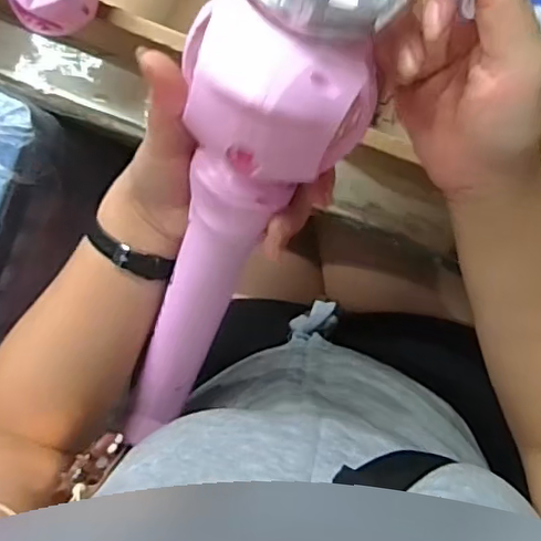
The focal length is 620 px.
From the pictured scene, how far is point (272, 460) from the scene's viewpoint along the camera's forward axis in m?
0.330

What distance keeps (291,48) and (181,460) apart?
21.1 centimetres

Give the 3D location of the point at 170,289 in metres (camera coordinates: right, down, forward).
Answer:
(-0.058, 0.011, 0.377)

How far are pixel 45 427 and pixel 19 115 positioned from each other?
203 mm

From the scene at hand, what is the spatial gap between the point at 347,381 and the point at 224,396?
0.096m

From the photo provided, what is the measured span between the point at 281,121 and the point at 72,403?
24.4cm

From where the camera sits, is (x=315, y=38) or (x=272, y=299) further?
(x=272, y=299)

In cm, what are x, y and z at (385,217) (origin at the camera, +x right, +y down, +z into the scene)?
(8.4, -3.9, 44.5)

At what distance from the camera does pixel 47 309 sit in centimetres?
39.5

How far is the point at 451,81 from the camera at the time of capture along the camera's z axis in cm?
28.2

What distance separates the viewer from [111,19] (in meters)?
0.397

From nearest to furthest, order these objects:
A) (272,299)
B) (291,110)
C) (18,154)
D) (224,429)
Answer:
(291,110) → (224,429) → (18,154) → (272,299)

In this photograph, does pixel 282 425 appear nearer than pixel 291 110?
No

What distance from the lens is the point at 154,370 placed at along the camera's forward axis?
1.352 ft

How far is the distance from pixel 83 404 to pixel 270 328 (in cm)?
19.9

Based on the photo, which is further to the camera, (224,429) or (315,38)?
(224,429)

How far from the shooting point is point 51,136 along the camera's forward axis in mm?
464

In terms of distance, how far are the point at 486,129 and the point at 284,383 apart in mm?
248

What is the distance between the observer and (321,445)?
13.54 inches

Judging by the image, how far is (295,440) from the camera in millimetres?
346

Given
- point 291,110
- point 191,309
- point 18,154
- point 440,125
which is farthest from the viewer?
point 18,154

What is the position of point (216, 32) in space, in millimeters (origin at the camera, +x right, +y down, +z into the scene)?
(-21, -94, 247)

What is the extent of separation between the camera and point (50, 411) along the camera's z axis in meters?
0.391
